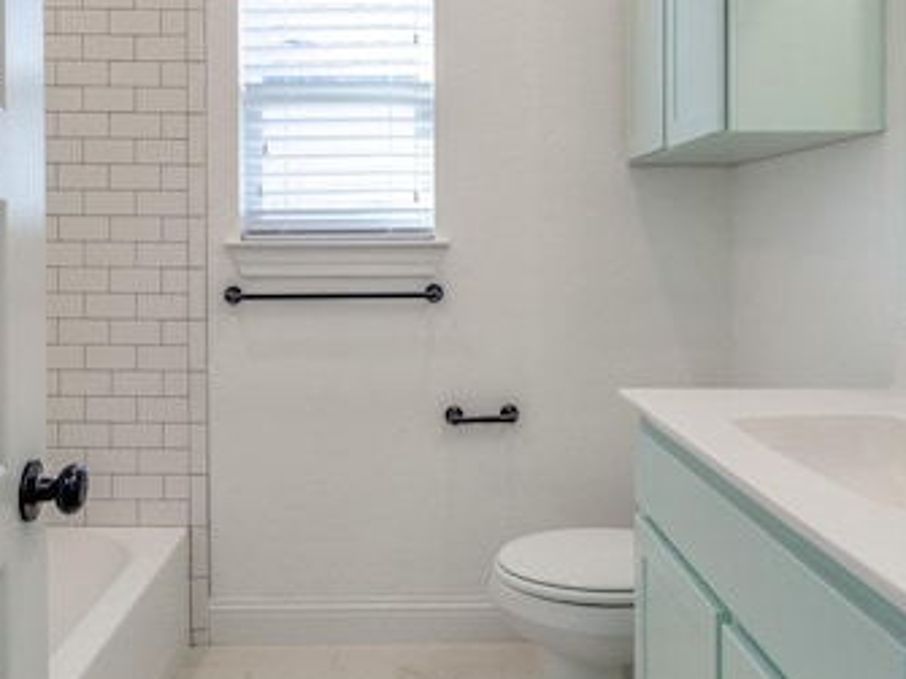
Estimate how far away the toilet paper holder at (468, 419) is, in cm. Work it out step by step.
Edge pixels: (442, 416), (520, 413)
Physical size ≈ 22.0 cm
Size in pixels = √((520 - 442)² + (416 - 413)²) = 78 px
Focal length ≈ 860 px
Depth = focal length × physical size / size in pixels = 860 × 22.0 / 78 = 242.6 cm
